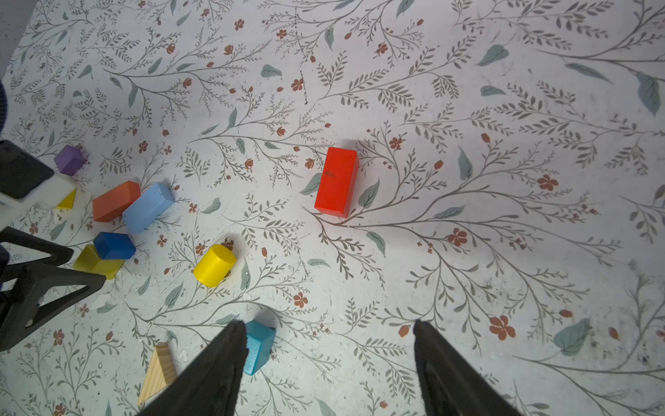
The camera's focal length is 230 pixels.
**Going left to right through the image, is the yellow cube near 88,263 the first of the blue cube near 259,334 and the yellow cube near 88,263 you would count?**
yes

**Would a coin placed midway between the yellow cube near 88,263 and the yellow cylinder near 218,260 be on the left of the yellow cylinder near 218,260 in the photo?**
yes

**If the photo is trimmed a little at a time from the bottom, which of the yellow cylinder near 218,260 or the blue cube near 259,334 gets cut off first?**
the blue cube

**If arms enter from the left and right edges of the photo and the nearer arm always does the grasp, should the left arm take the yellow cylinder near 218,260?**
yes

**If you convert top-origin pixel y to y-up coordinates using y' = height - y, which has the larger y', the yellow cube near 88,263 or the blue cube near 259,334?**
the yellow cube

